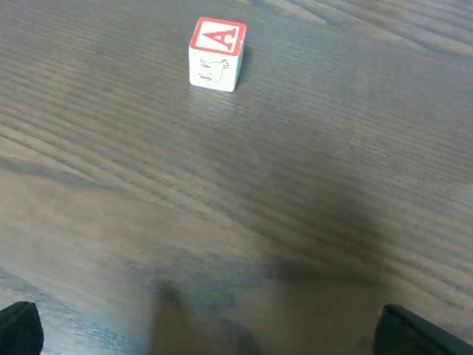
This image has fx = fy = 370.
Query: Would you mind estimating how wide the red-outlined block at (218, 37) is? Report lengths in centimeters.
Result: 3.0 cm
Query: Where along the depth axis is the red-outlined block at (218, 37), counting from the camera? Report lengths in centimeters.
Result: 22.0 cm
